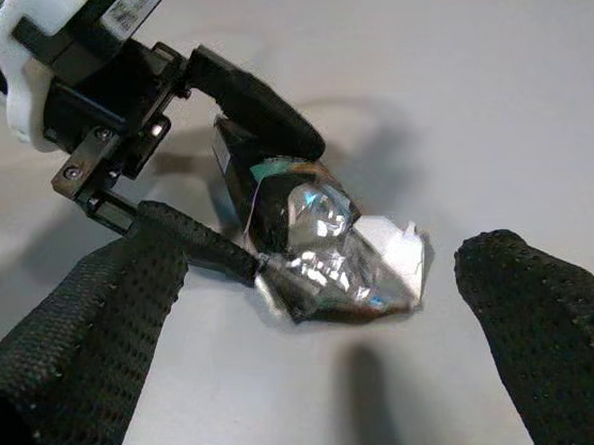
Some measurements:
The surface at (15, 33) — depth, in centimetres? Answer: 12.9 centimeters
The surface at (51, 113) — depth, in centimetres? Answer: 16.9 centimeters
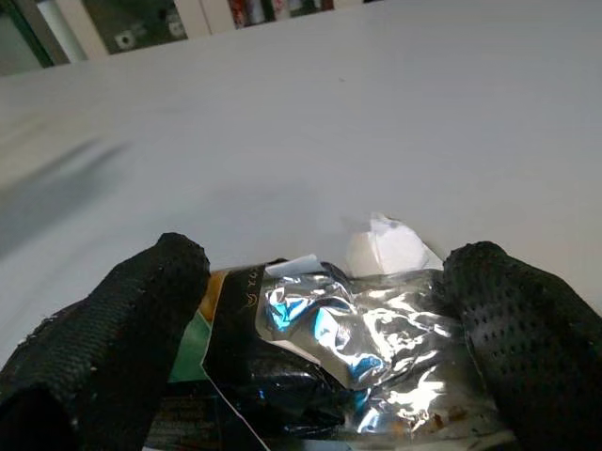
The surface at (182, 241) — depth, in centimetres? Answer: 9.4 centimeters
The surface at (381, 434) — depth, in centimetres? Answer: 8.6 centimeters
